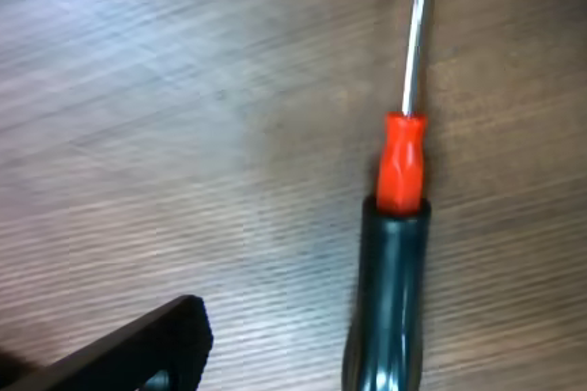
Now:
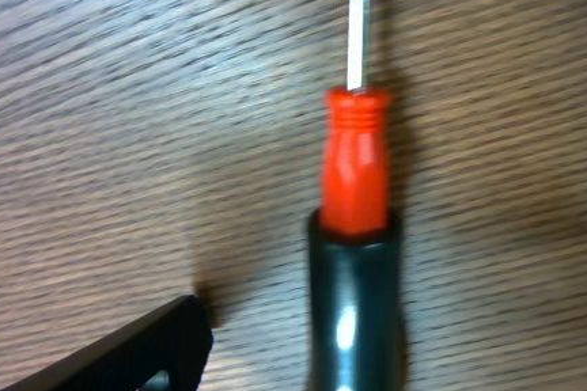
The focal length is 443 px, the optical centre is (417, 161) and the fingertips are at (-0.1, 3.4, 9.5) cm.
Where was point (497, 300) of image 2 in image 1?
[490, 267]
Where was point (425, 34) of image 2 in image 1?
[448, 77]
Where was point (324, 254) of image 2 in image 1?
[376, 226]
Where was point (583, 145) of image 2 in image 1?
[551, 154]
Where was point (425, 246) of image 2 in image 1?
[441, 226]
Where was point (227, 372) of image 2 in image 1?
[278, 329]
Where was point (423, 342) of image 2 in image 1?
[435, 301]
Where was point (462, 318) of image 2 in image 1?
[464, 281]
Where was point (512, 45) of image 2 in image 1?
[506, 86]
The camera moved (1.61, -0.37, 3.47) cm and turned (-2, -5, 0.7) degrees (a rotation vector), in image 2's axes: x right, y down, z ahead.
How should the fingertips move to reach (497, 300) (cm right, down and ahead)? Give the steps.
Match in image 1: (490, 267)
Lens distortion: small
Without the rotation = (490, 267) rotated by (2, 5, -0.7) degrees = (531, 251)
Shift in y = 251 - 300 = -49 px
Pixels from centre = 251 - 161 = 90 px
Depth = (focal length · move down - pixels from centre · move ahead) / shift = (443 · (-0.37) - 90 · 3.47) / (-49) = (-163.91 - 312.3) / (-49) = -476.21 / (-49) = 9.7 cm
Right of the camera = (x - centre x) · depth / focal length = (497 - 417) · 9.7 / 443 = 1.8 cm
Down from the camera = (y - centre y) · depth / focal length = (300 - 161) · 9.7 / 443 = 3.0 cm
Offset = (right, down, depth) - fingertips = (1.8, 3.0, 9.7) - (-0.1, 3.4, 9.5) = (1.9, -0.4, 0.2) cm
Between the fingers? yes
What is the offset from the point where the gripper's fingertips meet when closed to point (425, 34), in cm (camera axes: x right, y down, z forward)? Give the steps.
Match in image 1: (448, 77)
Lens distortion: small
Without the rotation = (448, 77) rotated by (2, 5, -0.7) degrees = (486, 59)
Shift in x = 486 - 425 = 61 px
Pixels from centre = 486 - 417 = 69 px
Depth = (focal length · move right - pixels from centre · move ahead) / shift = (443 · 1.61 - 69 · 3.47) / 61 = (713.23 - 239.43) / 61 = 473.8 / 61 = 7.8 cm
Right of the camera = (x - centre x) · depth / focal length = (425 - 417) · 7.8 / 443 = 0.1 cm
Down from the camera = (y - centre y) · depth / focal length = (34 - 161) · 7.8 / 443 = -2.2 cm
Offset = (right, down, depth) - fingertips = (0.1, -2.2, 7.8) - (-0.1, 3.4, 9.5) = (0.2, -5.6, -1.7) cm
Between the fingers? no
